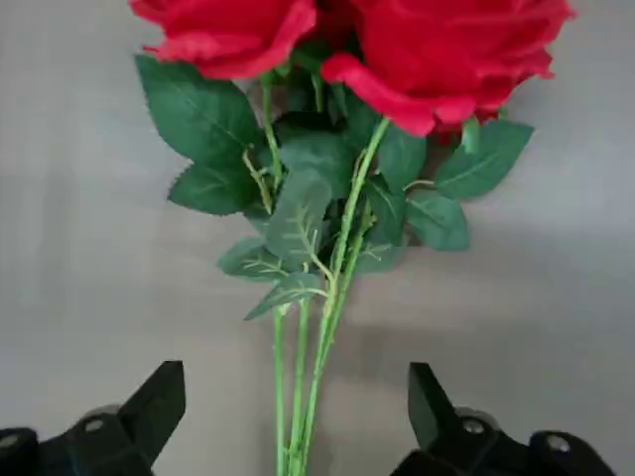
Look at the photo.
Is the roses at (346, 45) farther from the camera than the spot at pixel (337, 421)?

Nope.

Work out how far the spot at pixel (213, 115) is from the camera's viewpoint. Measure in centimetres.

17.3 cm, roughly.

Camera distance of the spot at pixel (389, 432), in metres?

0.270 m or so.

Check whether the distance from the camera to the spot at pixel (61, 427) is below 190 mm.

Nope.

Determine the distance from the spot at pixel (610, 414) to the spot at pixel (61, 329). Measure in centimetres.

Somewhere around 38.9 cm.

